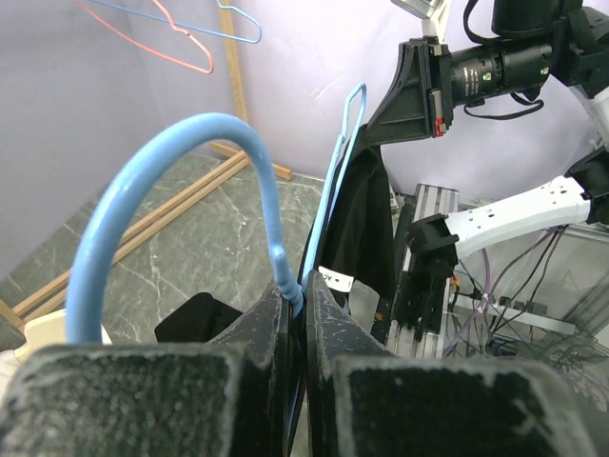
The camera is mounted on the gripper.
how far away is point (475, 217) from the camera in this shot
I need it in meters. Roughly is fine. 0.58 m.
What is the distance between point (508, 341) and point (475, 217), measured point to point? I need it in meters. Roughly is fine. 0.73 m.
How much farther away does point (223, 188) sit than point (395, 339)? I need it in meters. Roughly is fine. 0.28 m.
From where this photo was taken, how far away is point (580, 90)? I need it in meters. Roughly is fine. 0.40 m.
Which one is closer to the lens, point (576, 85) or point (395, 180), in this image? Point (576, 85).
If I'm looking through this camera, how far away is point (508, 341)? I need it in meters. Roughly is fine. 1.11 m.
